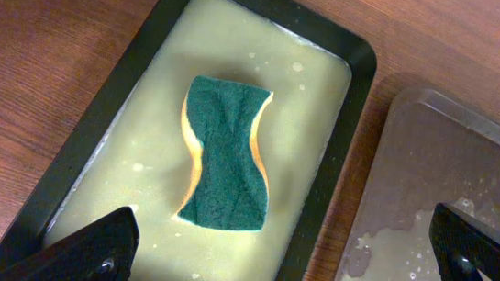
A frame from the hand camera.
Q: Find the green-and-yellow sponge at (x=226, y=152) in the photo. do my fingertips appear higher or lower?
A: lower
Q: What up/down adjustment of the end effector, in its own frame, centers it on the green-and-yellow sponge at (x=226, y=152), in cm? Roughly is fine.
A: 5 cm down
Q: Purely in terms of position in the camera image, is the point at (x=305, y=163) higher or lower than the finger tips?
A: higher
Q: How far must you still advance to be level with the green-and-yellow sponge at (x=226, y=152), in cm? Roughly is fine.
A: approx. 12 cm
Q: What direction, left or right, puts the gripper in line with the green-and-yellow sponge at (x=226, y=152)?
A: left
